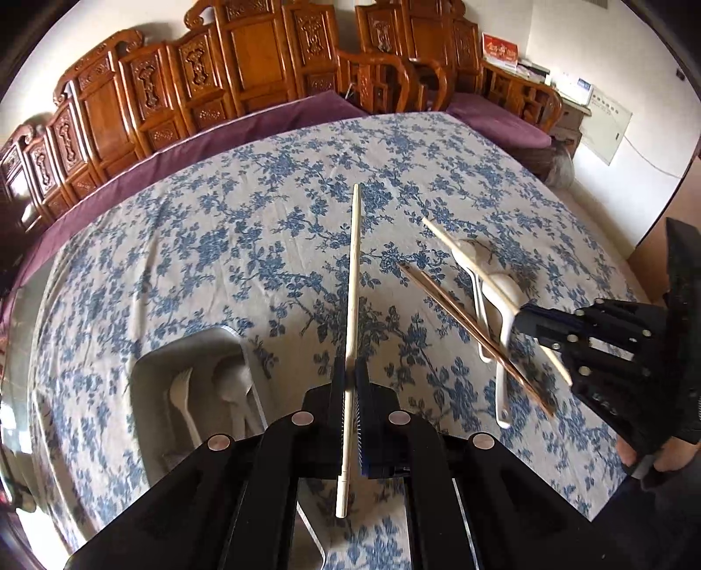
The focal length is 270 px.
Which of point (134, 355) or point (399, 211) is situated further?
point (399, 211)

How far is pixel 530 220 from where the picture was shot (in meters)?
0.336

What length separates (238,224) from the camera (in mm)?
335

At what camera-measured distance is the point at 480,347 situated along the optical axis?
0.778 ft

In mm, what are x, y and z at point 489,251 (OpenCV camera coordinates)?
(175, -59, 304)

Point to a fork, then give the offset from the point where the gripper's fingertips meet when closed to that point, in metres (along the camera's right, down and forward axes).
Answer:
[182,395], offset (-0.153, 0.053, 0.069)

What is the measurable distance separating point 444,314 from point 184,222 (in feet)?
1.259

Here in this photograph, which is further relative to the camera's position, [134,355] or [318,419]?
[134,355]

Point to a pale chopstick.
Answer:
(352, 307)

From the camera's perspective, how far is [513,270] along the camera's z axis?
11.33 inches

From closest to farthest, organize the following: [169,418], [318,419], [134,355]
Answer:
[318,419] → [169,418] → [134,355]

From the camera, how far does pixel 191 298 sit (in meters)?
0.277

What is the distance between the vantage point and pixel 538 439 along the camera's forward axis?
186 millimetres

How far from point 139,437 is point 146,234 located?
0.332 m

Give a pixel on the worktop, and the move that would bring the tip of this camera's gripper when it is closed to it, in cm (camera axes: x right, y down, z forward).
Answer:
[263,246], offset (-10.5, -9.8, 18.2)

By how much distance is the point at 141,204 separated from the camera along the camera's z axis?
39.2cm

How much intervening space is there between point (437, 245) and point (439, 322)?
0.335 ft

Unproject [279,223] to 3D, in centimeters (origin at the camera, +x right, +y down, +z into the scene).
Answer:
(-9.1, -9.7, 33.2)

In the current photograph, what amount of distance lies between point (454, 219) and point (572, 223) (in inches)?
10.02

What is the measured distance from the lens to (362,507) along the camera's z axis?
170 millimetres
